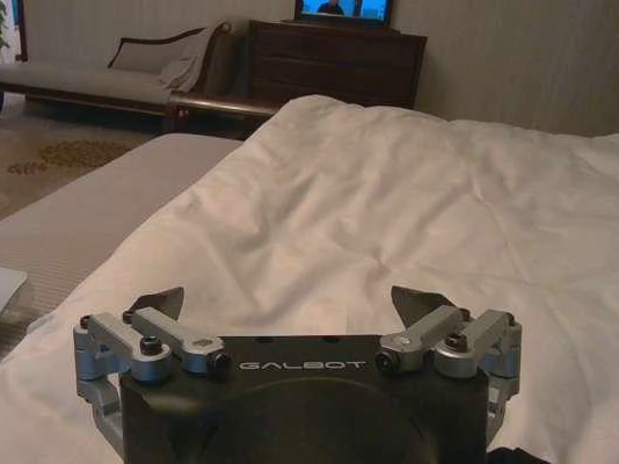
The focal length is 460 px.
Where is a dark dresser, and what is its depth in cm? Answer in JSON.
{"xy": [366, 66], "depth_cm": 294.8}
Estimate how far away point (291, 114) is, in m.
1.313
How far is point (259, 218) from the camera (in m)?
0.611
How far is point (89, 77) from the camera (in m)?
3.105
